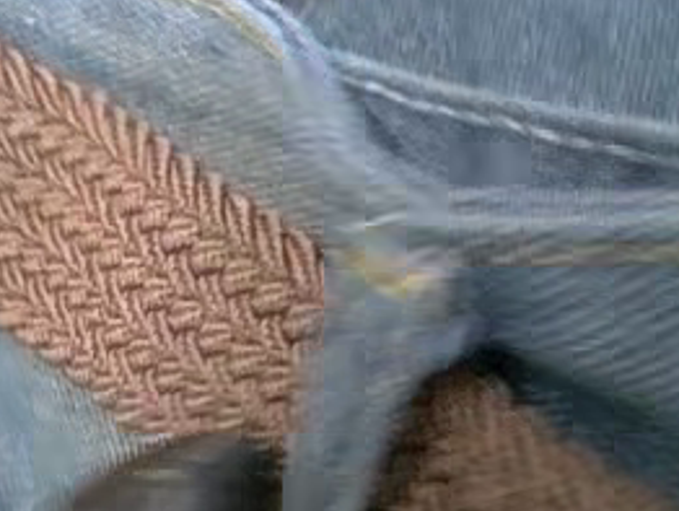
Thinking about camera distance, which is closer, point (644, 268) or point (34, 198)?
point (644, 268)

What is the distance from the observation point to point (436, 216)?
0.260 feet

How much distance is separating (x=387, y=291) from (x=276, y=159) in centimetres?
2.9

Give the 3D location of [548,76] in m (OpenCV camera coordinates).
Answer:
(0.021, -0.018, 0.105)

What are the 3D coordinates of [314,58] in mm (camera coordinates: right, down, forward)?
(-2, -20, 109)

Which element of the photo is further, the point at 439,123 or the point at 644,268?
the point at 439,123

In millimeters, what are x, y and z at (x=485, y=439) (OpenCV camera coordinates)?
(11, 13, 74)

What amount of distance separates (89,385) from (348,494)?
4.3cm

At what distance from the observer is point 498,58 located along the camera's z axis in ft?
0.36

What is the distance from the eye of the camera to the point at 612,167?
9.8 cm

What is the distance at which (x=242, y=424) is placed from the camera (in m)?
0.09

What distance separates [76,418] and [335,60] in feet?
0.15

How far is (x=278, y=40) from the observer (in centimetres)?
10.9

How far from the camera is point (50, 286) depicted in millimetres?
111

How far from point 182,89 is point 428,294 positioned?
0.151ft

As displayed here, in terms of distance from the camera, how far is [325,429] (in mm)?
79

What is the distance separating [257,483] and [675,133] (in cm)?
4.9

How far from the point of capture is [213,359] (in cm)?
9.8

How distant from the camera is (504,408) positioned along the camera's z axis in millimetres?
76
